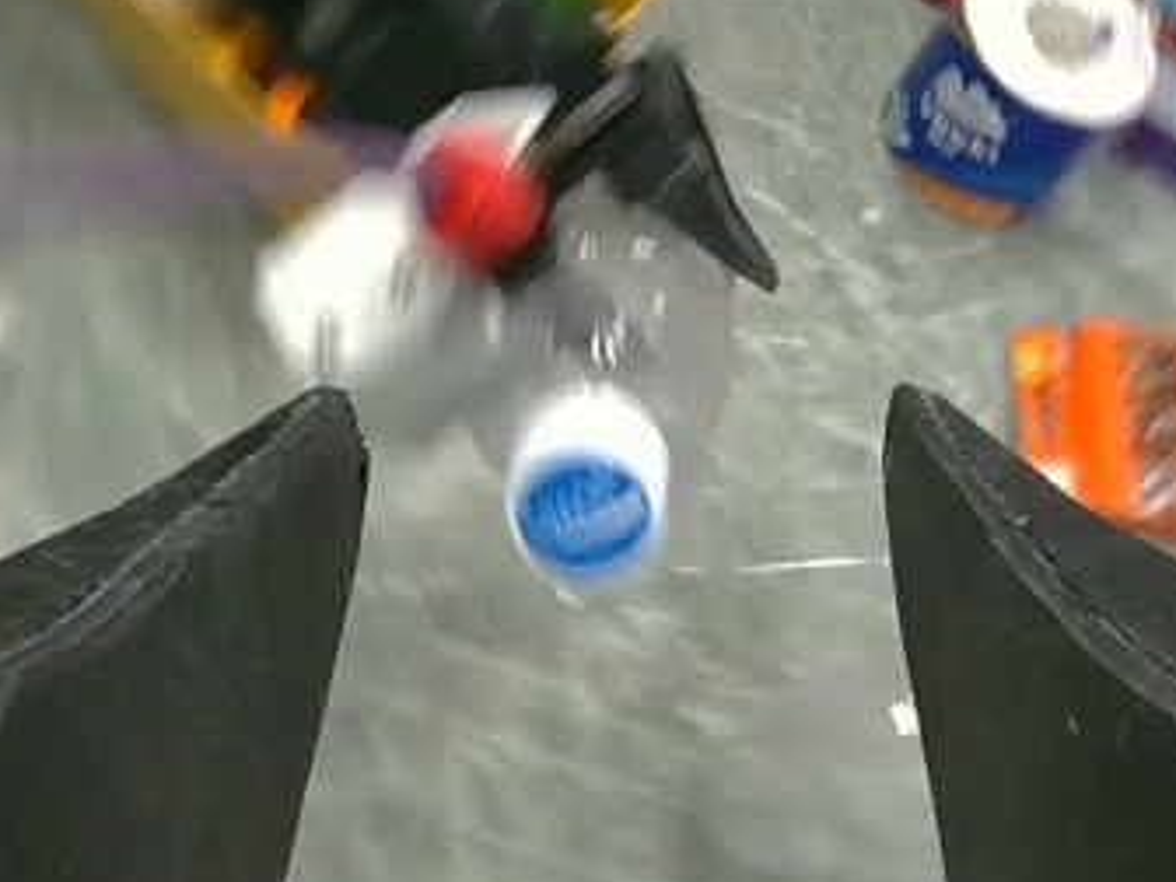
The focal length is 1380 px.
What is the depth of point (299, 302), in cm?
26.6
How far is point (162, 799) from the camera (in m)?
0.09
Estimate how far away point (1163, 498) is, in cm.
65.7
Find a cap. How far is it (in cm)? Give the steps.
Position in the image: (589, 467)
Endpoints: (588, 386), (588, 586)
Size in the image = 586 - 386 = 200 px
Real size: about 3.7 cm
Distance from the camera = focal length * real size / size in the image = 1380 * 3.7 / 200 = 25.5 cm
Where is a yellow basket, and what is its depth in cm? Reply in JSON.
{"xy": [194, 68], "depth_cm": 54.4}
